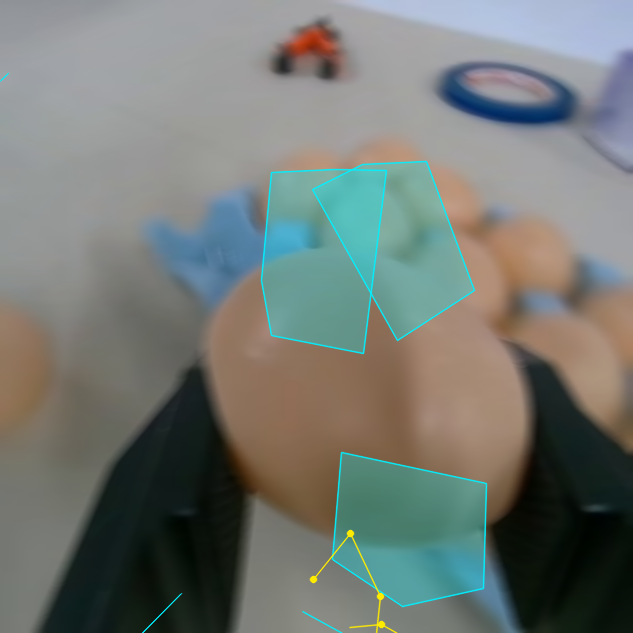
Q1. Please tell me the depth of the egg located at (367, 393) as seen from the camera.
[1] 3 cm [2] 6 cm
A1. 2

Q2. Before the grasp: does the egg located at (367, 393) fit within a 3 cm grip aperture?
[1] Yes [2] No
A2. 2

